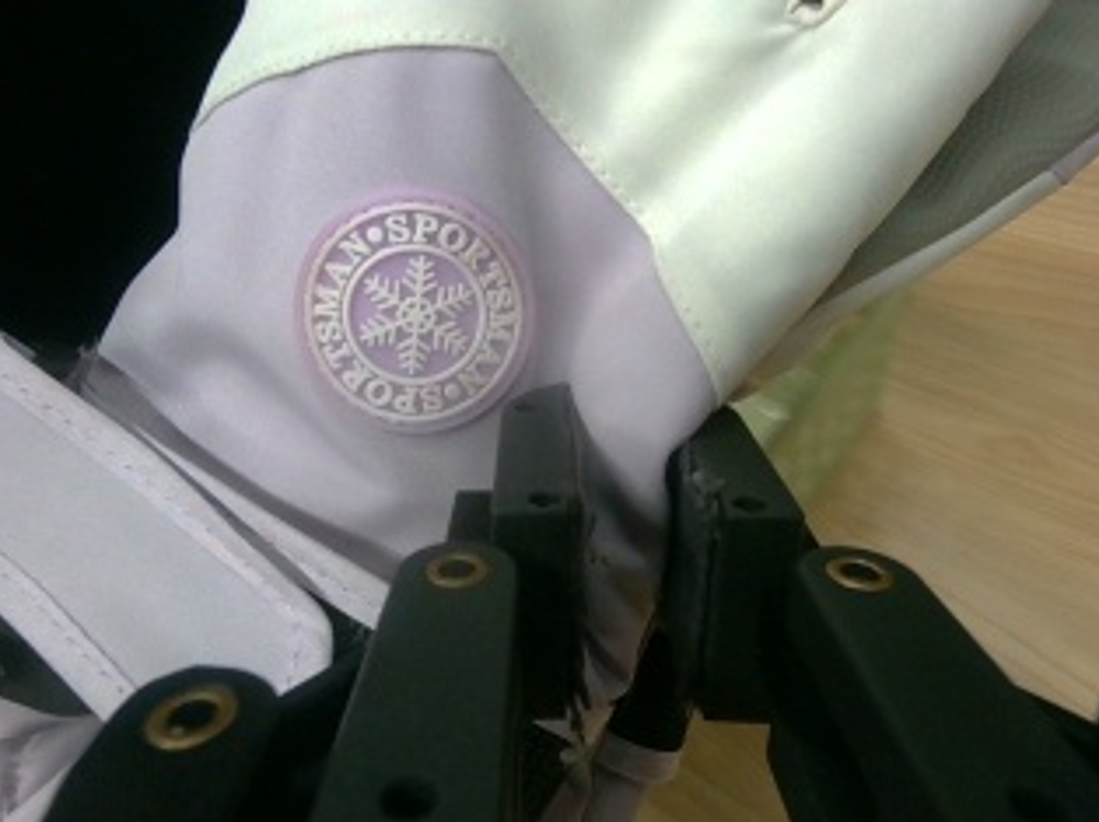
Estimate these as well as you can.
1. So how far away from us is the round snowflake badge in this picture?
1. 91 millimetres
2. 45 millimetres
1.
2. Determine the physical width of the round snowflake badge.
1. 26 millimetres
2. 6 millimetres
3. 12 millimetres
1.
